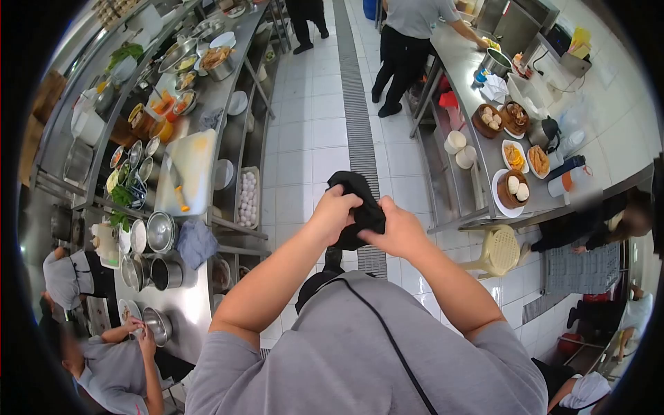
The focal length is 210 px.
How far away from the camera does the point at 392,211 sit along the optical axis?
0.412 meters

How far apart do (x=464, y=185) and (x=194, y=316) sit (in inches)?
57.77

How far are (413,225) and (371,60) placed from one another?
219.5cm

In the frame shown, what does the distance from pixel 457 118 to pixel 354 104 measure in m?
1.037

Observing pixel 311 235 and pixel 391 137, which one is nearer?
pixel 311 235

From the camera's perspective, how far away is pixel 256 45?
55.27 inches

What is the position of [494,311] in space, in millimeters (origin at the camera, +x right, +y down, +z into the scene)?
(295, 206, 296)

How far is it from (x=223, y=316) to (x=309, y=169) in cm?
138.0

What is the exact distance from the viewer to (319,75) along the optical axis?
1890 millimetres

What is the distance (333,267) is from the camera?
4.651 ft

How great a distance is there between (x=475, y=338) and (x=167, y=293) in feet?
3.501

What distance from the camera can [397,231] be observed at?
1.312 feet

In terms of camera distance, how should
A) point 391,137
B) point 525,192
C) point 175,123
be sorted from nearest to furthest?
point 525,192, point 175,123, point 391,137

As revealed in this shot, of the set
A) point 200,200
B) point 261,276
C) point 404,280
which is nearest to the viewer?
point 261,276

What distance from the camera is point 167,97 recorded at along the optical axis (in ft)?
2.503

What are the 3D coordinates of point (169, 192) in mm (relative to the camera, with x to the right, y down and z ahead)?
(-754, -53, 700)

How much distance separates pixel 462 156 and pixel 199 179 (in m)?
1.280

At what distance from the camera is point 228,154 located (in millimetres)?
1137

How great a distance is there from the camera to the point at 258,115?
5.276 ft

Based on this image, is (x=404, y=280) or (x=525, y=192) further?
(x=404, y=280)

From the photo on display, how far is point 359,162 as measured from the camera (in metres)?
1.651

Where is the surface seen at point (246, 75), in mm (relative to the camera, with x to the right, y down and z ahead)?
(-744, -998, 1301)

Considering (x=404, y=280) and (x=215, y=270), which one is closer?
(x=215, y=270)
